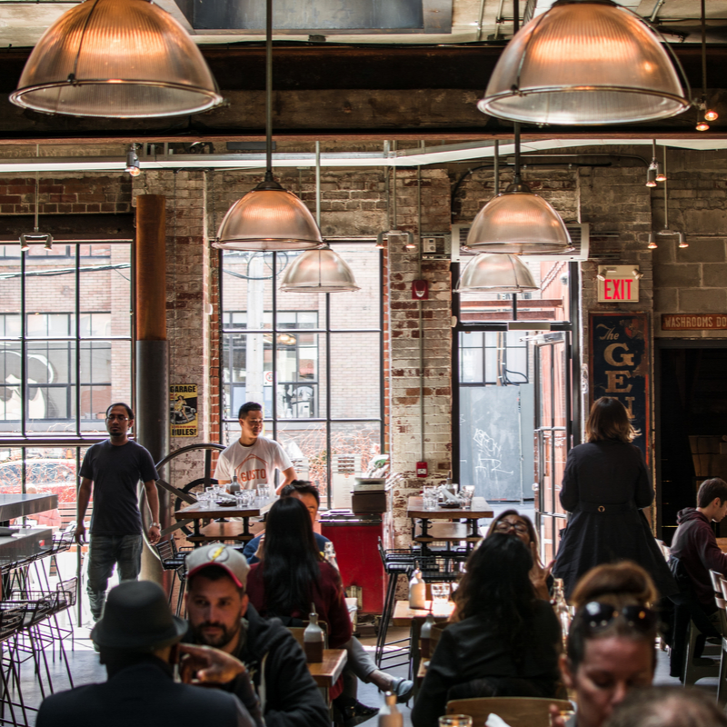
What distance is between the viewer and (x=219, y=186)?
779 centimetres

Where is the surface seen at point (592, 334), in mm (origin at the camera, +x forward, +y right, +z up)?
(7566, 1901, 237)

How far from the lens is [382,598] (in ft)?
23.9

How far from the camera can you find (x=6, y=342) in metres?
7.96

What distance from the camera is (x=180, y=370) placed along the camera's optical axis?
7.59 metres

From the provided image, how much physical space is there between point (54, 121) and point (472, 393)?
9.10 m

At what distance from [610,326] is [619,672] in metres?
5.89

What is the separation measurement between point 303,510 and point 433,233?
4.33 metres

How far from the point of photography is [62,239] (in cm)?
790

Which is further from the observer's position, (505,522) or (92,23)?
(505,522)

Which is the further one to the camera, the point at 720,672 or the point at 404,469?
the point at 404,469

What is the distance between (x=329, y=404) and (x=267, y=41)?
490 centimetres

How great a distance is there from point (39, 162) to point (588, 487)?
5048 mm

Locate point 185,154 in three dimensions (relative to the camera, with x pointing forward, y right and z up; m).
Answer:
(7.41, -1.44, 1.69)

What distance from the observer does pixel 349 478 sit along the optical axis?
7547 millimetres

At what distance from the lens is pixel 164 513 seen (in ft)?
24.5

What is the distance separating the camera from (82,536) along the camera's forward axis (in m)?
6.75

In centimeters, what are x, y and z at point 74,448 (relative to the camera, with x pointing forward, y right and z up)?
(786, -248, -73)

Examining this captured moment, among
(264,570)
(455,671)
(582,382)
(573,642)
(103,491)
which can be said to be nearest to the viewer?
(573,642)

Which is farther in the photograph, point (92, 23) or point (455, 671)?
point (455, 671)

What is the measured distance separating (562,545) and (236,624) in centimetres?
272

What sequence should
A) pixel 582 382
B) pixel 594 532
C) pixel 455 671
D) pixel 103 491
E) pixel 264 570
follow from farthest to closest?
1. pixel 582 382
2. pixel 103 491
3. pixel 594 532
4. pixel 264 570
5. pixel 455 671

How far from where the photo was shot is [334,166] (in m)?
7.72
